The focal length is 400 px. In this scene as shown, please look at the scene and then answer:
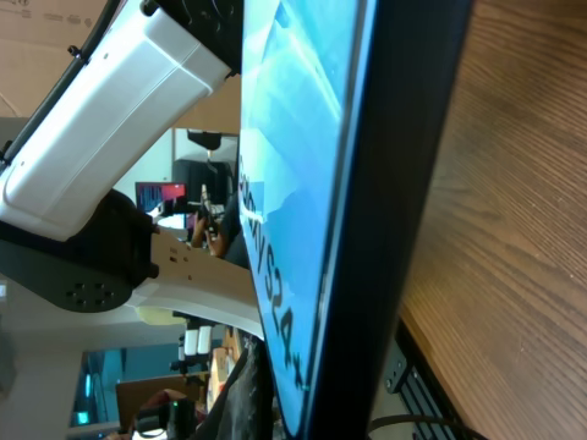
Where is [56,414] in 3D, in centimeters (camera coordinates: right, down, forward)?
(-212.8, 175.5, 353.3)

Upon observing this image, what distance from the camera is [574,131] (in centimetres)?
29.8

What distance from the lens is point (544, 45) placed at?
32.2 cm

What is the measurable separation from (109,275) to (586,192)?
36.3cm

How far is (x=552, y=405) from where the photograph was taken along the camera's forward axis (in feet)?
1.02

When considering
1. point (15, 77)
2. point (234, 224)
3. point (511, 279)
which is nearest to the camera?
point (511, 279)

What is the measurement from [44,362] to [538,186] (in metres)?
4.44

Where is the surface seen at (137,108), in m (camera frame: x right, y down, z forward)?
(-0.092, -0.066, 0.231)

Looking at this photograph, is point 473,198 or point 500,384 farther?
point 473,198

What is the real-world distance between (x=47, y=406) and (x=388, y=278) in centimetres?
449.0

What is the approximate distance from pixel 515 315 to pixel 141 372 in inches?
161.59

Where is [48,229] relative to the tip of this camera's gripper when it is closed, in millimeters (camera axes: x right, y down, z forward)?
(-173, -28, 183)

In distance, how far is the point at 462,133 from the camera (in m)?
0.41

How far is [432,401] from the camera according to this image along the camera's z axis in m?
0.43

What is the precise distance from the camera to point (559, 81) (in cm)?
30.9

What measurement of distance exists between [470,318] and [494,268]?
0.06 metres

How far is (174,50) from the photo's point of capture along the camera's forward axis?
0.21 metres

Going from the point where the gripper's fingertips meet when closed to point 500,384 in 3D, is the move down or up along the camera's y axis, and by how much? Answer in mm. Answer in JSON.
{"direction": "down", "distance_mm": 116}

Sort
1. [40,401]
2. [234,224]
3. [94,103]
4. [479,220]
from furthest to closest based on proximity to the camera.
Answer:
1. [40,401]
2. [234,224]
3. [479,220]
4. [94,103]

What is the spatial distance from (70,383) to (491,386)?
4.22m

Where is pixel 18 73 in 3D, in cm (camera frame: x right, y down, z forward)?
(-49.4, -26.3, 70.4)

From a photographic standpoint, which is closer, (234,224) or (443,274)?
(443,274)

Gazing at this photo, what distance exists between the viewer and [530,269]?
33.4 cm

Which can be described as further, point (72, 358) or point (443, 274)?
point (72, 358)

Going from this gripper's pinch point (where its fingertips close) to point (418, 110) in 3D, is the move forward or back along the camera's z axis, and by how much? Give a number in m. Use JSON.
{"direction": "back", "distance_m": 0.060}

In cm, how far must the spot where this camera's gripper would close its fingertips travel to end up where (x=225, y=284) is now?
30.6

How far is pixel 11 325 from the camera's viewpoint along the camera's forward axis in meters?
3.64
